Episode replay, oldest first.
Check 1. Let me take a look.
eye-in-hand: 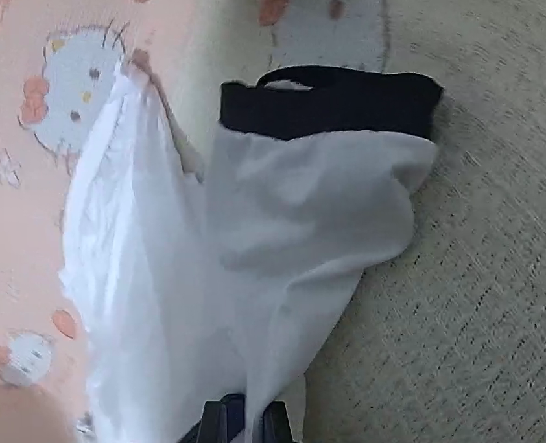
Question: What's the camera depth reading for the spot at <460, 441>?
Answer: 8 centimetres

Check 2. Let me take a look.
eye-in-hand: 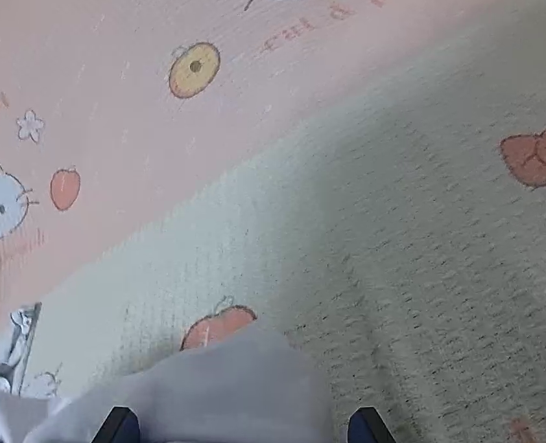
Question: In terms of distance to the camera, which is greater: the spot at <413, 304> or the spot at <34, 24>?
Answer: The spot at <34, 24>

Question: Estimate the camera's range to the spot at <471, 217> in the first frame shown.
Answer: 8 centimetres

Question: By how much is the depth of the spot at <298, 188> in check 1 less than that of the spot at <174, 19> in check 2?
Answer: 25 centimetres

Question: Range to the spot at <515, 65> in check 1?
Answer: 7 centimetres

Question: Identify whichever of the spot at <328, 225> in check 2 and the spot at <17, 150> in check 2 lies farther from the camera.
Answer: The spot at <17, 150> in check 2

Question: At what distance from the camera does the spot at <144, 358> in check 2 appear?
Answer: 23 centimetres

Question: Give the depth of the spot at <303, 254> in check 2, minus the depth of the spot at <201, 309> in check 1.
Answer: 3 centimetres

